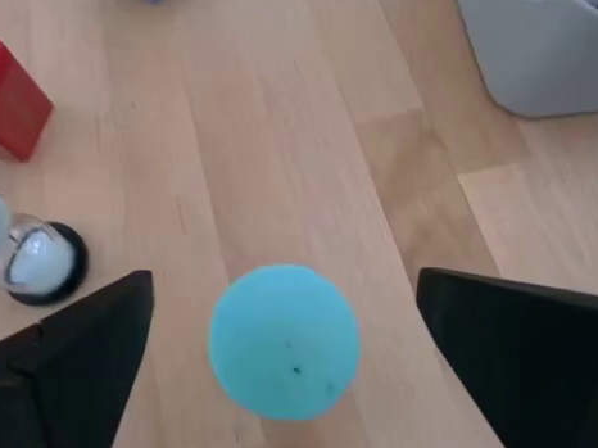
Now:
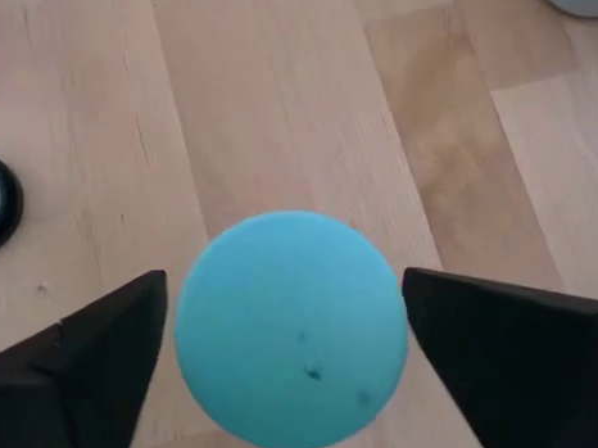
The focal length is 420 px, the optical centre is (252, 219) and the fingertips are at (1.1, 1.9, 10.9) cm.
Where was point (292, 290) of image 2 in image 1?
[284, 314]
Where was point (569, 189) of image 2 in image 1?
[528, 254]
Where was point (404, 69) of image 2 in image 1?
[387, 159]
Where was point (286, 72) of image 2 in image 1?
[294, 162]
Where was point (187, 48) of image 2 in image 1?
[217, 144]
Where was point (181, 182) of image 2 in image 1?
[210, 245]
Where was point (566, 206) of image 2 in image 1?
[526, 267]
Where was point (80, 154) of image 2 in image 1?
[133, 225]
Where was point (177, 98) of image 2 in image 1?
[209, 182]
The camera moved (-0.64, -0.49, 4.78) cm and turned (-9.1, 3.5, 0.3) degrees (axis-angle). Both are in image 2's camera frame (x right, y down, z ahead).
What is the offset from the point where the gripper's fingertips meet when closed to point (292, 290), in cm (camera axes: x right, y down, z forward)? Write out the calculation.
Same point in image 1: (284, 314)
Lens distortion: small
Corrected for the turn = (284, 314) rotated by (9.1, -3.5, -0.3) degrees = (258, 245)
Parallax in y = 245 - 290 = -45 px
Pixels from centre = 245 - 219 = 26 px
Depth = (focal length * move down - pixels from centre * move ahead) / parallax = (420 * (-0.49) - 26 * 4.78) / (-45) = (-205.8 - 124.28) / (-45) = -330.08 / (-45) = 7.3 cm
Right of the camera = (x - centre x) * depth / focal length = (292 - 252) * 7.3 / 420 = 0.7 cm
Down from the camera = (y - centre y) * depth / focal length = (290 - 219) * 7.3 / 420 = 1.2 cm
From the fingertips = (right, down, depth) - fingertips = (0.7, 1.2, 7.3) - (1.1, 1.9, 10.9) = (-0.4, -0.7, -3.6) cm
Between the fingers? no
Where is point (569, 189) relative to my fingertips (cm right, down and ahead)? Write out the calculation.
Same point in image 1: (528, 254)
Lens distortion: small
Corrected for the turn = (528, 254) rotated by (9.1, -3.5, -0.3) degrees = (493, 186)
Parallax in x = 493 - 569 = -76 px
Pixels from centre = 493 - 252 = 241 px
Depth = (focal length * move right - pixels from centre * move ahead) / parallax = (420 * (-0.64) - 241 * 4.78) / (-76) = (-268.8 - 1151.98) / (-76) = -1420.78 / (-76) = 18.7 cm
Right of the camera ~ 14.3 cm
Down from the camera ~ -1.4 cm
From the fingertips = (right, down, depth) - fingertips = (14.3, -1.4, 18.7) - (1.1, 1.9, 10.9) = (13.2, -3.3, 7.8) cm
Between the fingers? no
